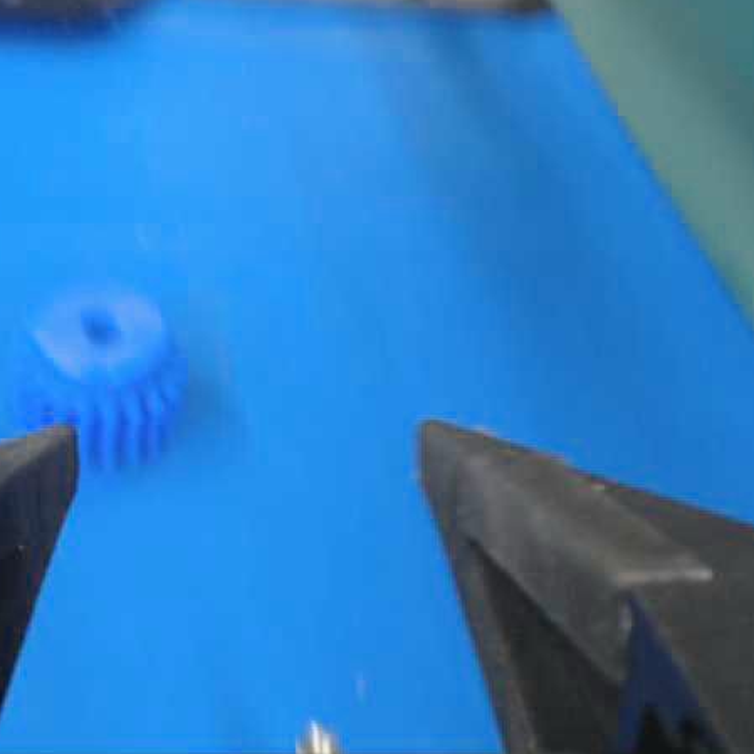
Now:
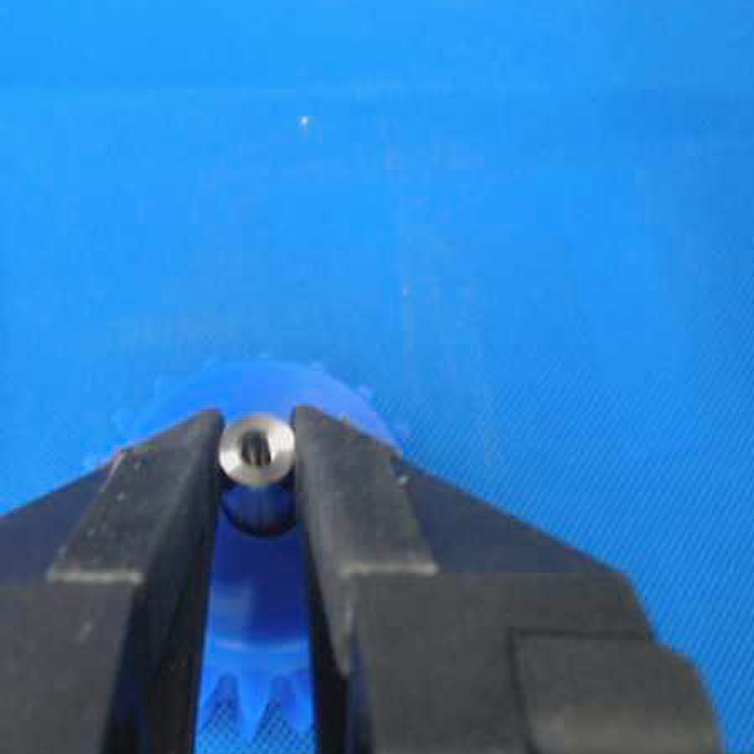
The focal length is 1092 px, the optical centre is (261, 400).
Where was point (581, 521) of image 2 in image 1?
[304, 399]
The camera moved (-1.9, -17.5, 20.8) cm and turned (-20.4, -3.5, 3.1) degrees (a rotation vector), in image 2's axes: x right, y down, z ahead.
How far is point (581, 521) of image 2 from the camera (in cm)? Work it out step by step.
In image 1: (304, 399)
Lens distortion: small
Corrected for the turn = (304, 399) rotated by (20.4, 3.5, -3.1) degrees = (366, -13)
Shift in y = -13 - 521 = -534 px
Pixels from centre = -13 - 400 = -413 px
Depth = (focal length * move down - pixels from centre * move ahead) / shift = (1092 * (-17.5) - (-413) * 20.8) / (-534) = (-19110 - (-8590.4)) / (-534) = -10519.6 / (-534) = 19.7 cm
